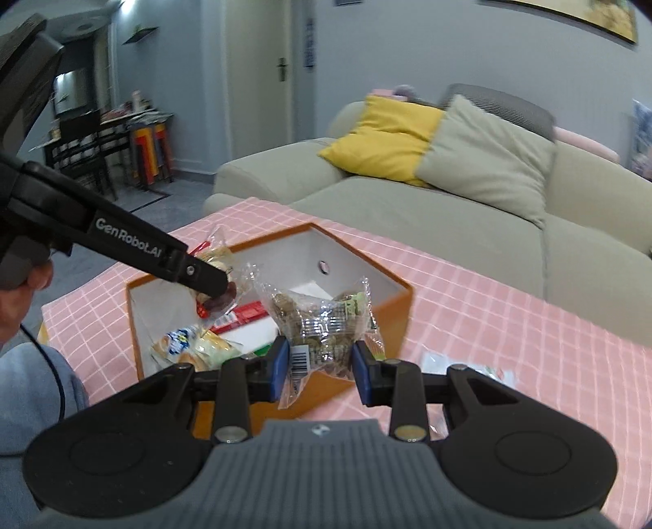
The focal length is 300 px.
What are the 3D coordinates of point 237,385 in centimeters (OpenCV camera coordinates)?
(-2.3, 3.0, 7.7)

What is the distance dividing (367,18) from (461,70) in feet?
1.786

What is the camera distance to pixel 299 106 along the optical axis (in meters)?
2.696

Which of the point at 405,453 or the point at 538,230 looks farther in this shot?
the point at 538,230

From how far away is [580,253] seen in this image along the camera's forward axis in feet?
2.057

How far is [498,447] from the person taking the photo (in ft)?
0.154

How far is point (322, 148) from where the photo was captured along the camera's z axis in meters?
1.135

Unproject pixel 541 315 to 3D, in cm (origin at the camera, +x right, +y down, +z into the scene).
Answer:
(39.2, 7.3, 44.1)

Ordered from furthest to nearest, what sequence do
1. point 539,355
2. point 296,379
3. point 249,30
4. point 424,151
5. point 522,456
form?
point 249,30 → point 424,151 → point 539,355 → point 296,379 → point 522,456

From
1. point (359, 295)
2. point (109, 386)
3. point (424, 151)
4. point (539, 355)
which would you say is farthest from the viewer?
point (424, 151)

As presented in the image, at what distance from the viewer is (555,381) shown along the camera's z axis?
12.76 inches

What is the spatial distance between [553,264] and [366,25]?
4.545 feet

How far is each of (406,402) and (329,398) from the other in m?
0.281

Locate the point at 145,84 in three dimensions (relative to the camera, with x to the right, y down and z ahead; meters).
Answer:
(-1.794, -1.930, 2.256)

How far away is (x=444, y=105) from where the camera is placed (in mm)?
1023

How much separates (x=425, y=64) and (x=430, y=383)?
1.500 m

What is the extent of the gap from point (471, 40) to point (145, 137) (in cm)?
246.2

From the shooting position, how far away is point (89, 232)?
9.1cm

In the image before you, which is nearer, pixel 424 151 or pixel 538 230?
pixel 538 230

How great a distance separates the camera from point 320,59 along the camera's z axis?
54.19 inches

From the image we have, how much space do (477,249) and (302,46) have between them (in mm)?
2735

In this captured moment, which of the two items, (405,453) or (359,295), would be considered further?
(359,295)

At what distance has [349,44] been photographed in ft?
4.091
